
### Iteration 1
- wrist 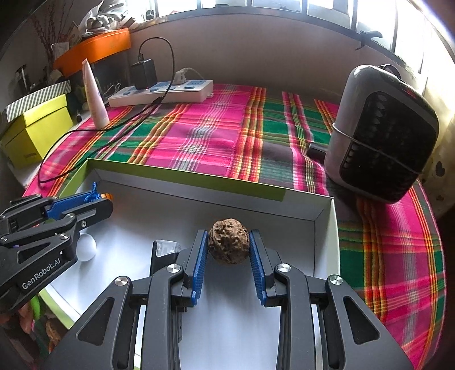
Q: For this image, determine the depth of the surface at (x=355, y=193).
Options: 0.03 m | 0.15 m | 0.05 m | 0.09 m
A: 0.15 m
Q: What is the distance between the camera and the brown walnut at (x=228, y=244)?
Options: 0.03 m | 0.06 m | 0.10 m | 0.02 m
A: 0.10 m

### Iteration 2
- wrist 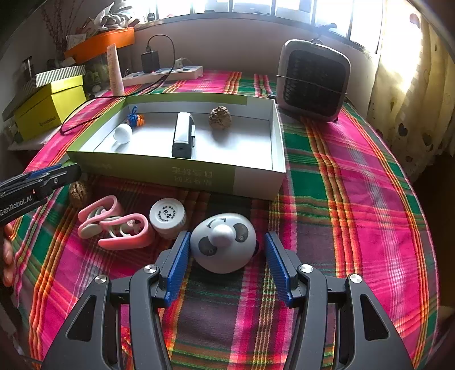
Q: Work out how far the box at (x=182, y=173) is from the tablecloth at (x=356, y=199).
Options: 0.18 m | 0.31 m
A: 0.18 m
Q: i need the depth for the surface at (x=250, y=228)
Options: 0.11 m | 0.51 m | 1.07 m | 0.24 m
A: 0.11 m

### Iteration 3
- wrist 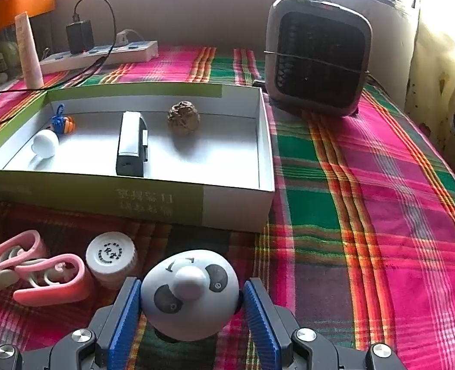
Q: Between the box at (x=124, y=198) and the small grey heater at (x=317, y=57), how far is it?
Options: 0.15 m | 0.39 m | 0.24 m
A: 0.24 m
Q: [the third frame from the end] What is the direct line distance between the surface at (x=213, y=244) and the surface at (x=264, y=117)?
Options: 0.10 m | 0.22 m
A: 0.22 m
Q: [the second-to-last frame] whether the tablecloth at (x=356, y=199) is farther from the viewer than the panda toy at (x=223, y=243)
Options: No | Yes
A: Yes

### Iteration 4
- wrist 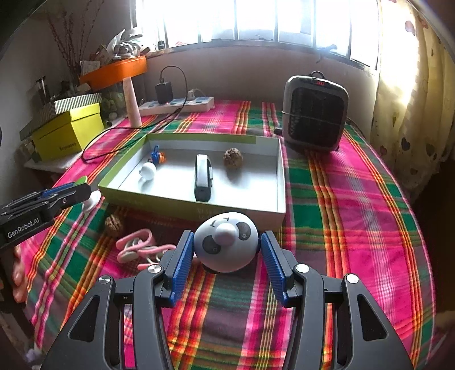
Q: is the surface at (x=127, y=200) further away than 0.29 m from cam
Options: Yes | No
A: No
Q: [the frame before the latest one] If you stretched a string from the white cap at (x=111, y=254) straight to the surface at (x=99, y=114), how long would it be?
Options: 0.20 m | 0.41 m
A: 0.20 m
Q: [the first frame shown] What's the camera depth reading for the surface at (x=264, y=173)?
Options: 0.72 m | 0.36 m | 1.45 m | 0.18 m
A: 0.18 m
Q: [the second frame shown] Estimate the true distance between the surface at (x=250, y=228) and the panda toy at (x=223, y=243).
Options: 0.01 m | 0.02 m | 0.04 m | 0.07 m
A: 0.02 m
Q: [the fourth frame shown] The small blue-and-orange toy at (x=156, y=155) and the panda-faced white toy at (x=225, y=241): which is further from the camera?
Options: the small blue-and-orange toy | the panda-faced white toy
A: the small blue-and-orange toy
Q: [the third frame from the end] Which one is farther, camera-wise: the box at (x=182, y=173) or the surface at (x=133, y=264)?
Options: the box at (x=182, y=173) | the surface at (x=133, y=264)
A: the box at (x=182, y=173)
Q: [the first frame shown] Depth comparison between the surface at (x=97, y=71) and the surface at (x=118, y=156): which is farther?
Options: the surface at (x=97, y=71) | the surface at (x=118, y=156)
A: the surface at (x=97, y=71)
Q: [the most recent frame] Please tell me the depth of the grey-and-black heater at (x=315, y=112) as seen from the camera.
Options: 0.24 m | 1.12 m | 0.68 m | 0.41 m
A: 0.24 m
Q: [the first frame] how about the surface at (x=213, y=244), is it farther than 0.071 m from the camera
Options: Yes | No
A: Yes
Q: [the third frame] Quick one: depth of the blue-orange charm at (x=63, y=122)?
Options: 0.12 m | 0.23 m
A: 0.23 m
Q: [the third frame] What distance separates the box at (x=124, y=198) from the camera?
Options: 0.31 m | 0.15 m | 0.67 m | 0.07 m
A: 0.15 m
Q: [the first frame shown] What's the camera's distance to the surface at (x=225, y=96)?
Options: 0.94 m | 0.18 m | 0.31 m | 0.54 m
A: 0.31 m
